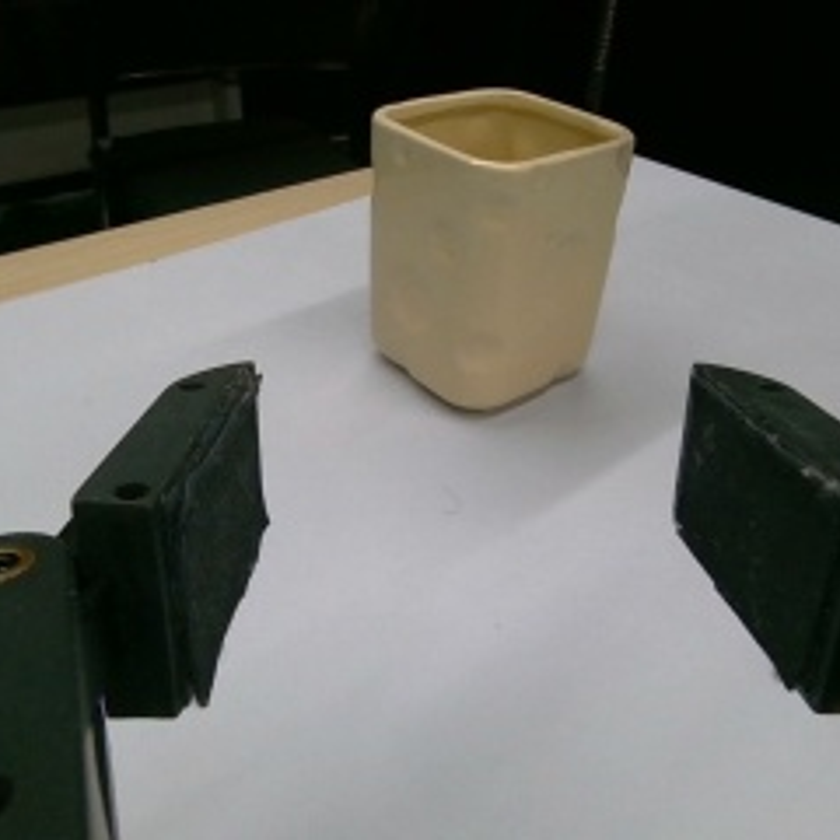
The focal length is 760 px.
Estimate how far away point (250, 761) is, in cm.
20.1
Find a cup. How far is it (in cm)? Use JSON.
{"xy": [498, 166], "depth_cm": 25.5}
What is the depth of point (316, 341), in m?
0.369
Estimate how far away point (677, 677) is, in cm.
22.8
